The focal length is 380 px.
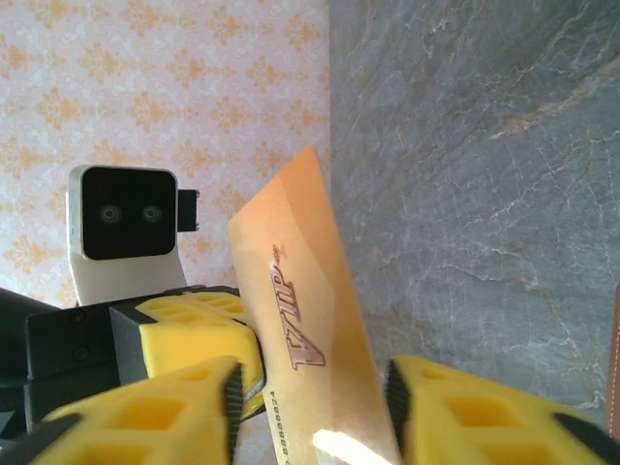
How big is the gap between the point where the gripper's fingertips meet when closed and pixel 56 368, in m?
0.11

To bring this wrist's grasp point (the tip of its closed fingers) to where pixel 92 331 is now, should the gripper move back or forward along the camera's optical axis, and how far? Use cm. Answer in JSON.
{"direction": "forward", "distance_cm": 6.0}

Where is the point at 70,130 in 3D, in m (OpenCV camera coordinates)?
(-0.366, -0.149, 0.563)

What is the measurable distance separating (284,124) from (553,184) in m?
0.49

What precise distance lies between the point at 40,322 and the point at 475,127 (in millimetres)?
284

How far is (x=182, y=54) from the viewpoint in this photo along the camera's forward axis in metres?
0.59

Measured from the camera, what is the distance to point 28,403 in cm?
13.9

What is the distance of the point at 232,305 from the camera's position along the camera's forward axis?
0.485 feet

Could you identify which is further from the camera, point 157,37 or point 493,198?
point 157,37

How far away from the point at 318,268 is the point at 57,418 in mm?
54

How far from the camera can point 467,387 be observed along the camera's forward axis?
72 millimetres

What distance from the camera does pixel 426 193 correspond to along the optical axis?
0.35 m

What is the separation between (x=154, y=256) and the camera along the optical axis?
0.18 m

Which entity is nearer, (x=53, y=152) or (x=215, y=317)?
(x=215, y=317)

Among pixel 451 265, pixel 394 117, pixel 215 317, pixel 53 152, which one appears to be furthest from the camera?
pixel 53 152

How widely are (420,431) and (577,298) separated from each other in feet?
0.62

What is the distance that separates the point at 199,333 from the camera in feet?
0.38

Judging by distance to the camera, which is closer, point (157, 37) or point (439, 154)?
point (439, 154)

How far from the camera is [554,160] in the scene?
21.6 centimetres

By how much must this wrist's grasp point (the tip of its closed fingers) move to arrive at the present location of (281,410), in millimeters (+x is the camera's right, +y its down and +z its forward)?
(-10, 16, 13)

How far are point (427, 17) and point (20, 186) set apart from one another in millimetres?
593

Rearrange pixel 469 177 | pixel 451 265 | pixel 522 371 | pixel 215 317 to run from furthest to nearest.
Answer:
1. pixel 451 265
2. pixel 469 177
3. pixel 522 371
4. pixel 215 317

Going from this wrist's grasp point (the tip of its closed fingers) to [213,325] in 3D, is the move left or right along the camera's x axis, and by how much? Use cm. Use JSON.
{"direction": "left", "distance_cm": 3.2}

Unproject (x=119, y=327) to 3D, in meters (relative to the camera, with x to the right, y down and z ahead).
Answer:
(-0.072, 0.036, 0.139)

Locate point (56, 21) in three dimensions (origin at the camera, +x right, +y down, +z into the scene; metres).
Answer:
(-0.371, -0.300, 0.542)

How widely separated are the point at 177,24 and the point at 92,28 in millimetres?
121

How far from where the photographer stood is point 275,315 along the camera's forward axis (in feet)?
0.34
